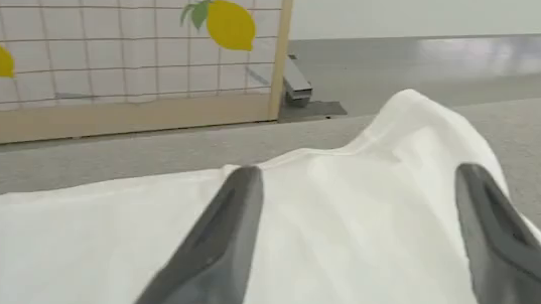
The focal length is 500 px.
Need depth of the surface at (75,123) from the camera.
85.3 cm

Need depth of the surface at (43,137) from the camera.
84.5 cm

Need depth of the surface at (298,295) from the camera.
24.0 cm

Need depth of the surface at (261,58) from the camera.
87.3 cm

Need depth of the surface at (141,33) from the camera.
78.3 cm

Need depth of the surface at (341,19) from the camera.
108.2 cm

